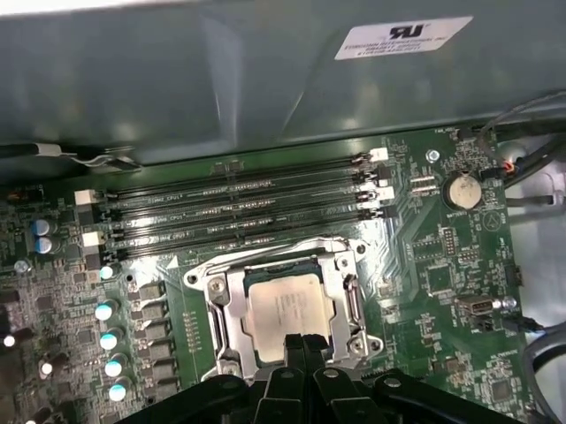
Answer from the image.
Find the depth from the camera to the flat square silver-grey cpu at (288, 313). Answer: 18.6 centimetres.
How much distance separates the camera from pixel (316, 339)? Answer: 14.9 centimetres.
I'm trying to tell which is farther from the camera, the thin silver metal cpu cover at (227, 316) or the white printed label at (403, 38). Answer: The thin silver metal cpu cover.
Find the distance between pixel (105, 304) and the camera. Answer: 17.5 centimetres.
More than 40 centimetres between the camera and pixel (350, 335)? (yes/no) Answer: No.
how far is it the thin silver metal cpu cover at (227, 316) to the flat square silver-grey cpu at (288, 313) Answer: 3.2 centimetres.
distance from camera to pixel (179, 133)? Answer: 15.3 centimetres.
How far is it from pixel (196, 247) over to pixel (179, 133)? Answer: 6.3 centimetres.
